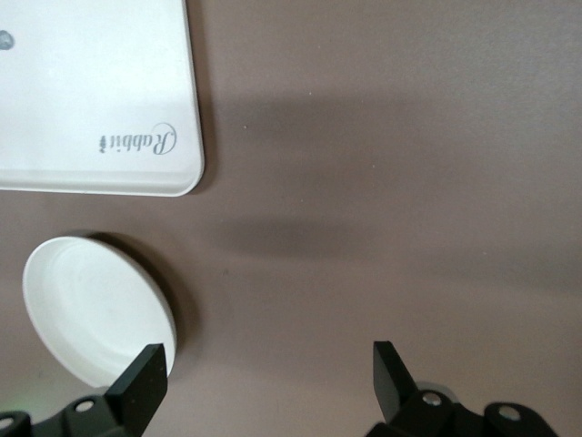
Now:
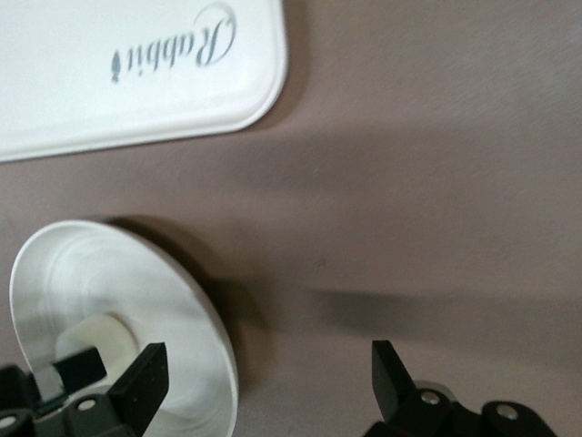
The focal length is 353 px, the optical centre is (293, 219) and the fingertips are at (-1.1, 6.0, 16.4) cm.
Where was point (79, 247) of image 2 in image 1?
[72, 250]
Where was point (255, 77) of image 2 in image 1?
[188, 166]
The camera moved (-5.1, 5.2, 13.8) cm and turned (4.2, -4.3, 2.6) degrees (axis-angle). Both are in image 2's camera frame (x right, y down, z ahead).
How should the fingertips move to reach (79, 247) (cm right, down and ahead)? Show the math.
In image 1: (72, 250)
Lens distortion: small
Corrected for the turn = (72, 250) rotated by (-4.2, 4.3, -2.6) degrees = (107, 284)
Parallax in y = 284 - 247 = 37 px
Pixels from centre = 284 - 219 = 65 px
Depth = (focal length * move down - pixels from centre * move ahead) / parallax = (353 * 5.2 - 65 * 13.8) / 37 = (1835.6 - 897) / 37 = 938.6 / 37 = 25.4 cm
Right of the camera = (x - centre x) * depth / focal length = (79 - 293) * 25.4 / 353 = -15.4 cm
Down from the camera = (y - centre y) * depth / focal length = (247 - 219) * 25.4 / 353 = 2.0 cm
From the fingertips = (right, down, depth) - fingertips = (-15.4, 2.0, 25.4) - (-1.1, 6.0, 16.4) = (-14.3, -4.0, 9.0) cm
If I closed now, would that point be between the fingertips? no
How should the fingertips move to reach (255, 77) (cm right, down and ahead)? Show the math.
In image 1: (188, 166)
Lens distortion: small
Corrected for the turn = (188, 166) rotated by (-4.2, 4.3, -2.6) degrees = (215, 197)
Parallax in y = 197 - 77 = 120 px
Pixels from centre = 197 - 219 = -22 px
Depth = (focal length * move down - pixels from centre * move ahead) / parallax = (353 * 5.2 - (-22) * 13.8) / 120 = (1835.6 - (-303.6)) / 120 = 2139.2 / 120 = 17.8 cm
Right of the camera = (x - centre x) * depth / focal length = (255 - 293) * 17.8 / 353 = -1.9 cm
Down from the camera = (y - centre y) * depth / focal length = (77 - 219) * 17.8 / 353 = -7.2 cm
From the fingertips = (right, down, depth) - fingertips = (-1.9, -7.2, 17.8) - (-1.1, 6.0, 16.4) = (-0.8, -13.2, 1.4) cm
If I closed now, would that point be between the fingertips? no
